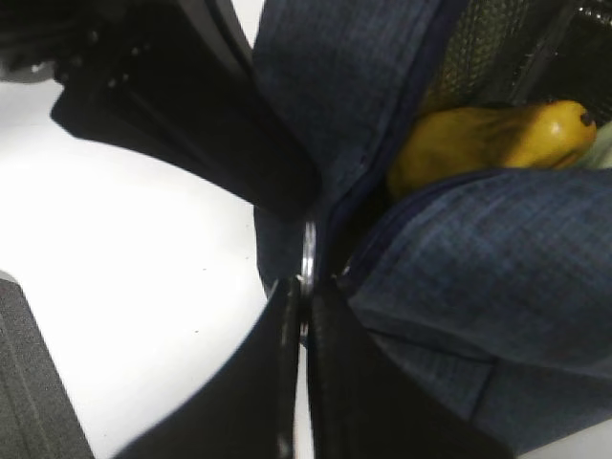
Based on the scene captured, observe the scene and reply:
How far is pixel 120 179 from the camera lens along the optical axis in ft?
1.160

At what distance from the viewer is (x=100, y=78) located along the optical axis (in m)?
0.120

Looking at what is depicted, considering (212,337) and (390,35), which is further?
(212,337)

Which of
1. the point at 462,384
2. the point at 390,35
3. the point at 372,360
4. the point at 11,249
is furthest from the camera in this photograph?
the point at 11,249

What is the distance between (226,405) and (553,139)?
0.164 m

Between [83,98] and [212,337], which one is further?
[212,337]

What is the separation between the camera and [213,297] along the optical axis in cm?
28.4

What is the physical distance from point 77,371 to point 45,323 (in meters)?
0.042

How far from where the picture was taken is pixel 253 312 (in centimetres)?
27.5

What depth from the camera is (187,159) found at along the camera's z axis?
13.5 centimetres

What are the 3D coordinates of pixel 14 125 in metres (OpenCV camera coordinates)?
(-0.252, -0.074, 0.407)

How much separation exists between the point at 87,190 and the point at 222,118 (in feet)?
0.847

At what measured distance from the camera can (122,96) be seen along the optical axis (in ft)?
0.409

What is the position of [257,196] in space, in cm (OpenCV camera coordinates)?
(-1.5, -0.5, 14.3)

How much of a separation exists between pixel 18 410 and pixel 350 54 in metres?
1.208

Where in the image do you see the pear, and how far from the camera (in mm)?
[488,143], 192 mm

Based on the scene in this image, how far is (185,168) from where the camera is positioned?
0.454 feet

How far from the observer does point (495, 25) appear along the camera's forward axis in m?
0.213
